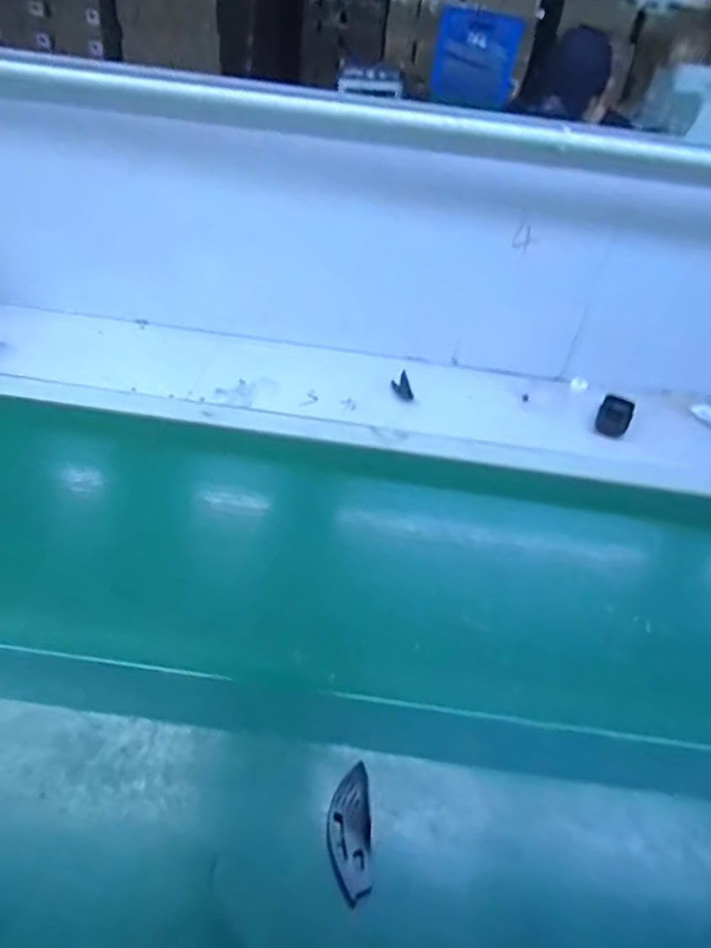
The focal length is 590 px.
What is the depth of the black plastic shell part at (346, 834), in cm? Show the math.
Opposite edges: (352, 765), (354, 908)
Real size: about 11.8 cm
Apparent size = sqrt((354 - 352)^2 + (908 - 765)^2) = 143 px
Depth = focal length * real size / apparent size = 590 * 11.8 / 143 = 48.7 cm
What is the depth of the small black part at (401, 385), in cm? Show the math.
Opposite edges: (401, 371), (412, 401)
Real size: about 5.5 cm
Apparent size = sqrt((412 - 401)^2 + (401 - 371)^2) = 32 px
Depth = focal length * real size / apparent size = 590 * 5.5 / 32 = 101.4 cm
